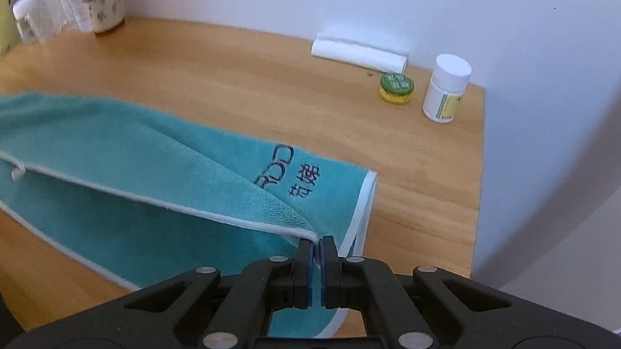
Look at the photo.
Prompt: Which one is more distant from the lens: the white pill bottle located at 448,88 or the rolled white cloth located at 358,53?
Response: The rolled white cloth, I'd say.

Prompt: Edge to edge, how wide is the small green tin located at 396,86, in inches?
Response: I'd say 1.6 inches.

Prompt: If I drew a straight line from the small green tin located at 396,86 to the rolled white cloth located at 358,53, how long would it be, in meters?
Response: roughly 0.073 meters

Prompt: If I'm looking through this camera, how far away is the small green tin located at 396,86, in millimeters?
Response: The camera is 366 millimeters from the small green tin located at 396,86.

